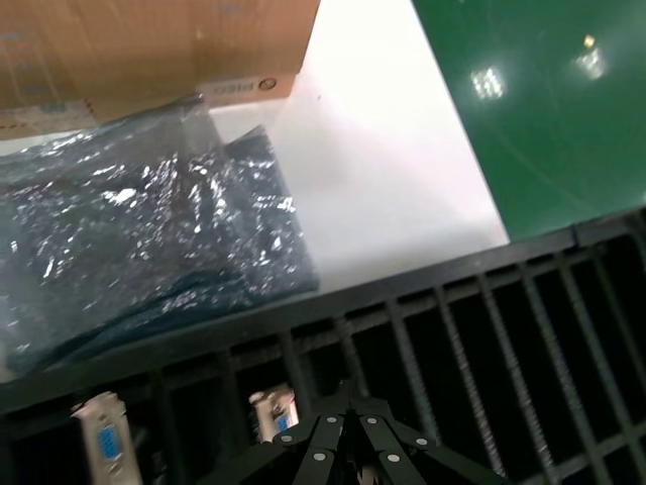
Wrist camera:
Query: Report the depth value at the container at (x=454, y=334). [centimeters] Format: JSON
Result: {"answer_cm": 28}
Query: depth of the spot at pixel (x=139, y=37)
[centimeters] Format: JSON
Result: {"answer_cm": 29}
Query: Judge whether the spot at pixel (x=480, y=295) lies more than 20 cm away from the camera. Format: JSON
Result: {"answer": true}
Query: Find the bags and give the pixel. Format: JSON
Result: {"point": [152, 232]}
